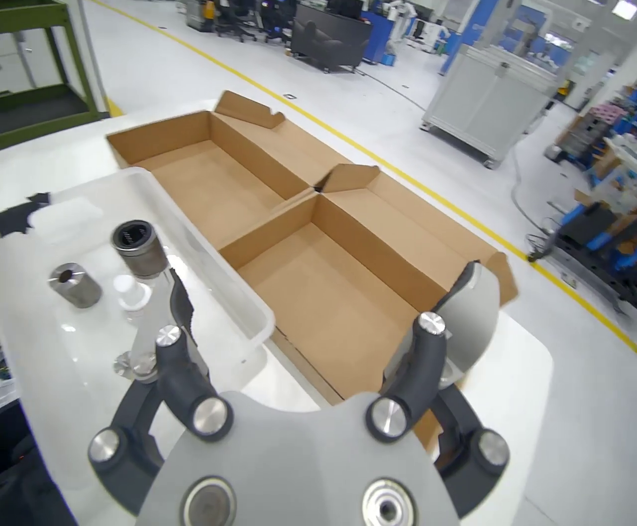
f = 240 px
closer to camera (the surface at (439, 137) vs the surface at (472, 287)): the surface at (472, 287)
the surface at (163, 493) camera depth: 4 cm
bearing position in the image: (136, 247)
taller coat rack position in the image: not in frame
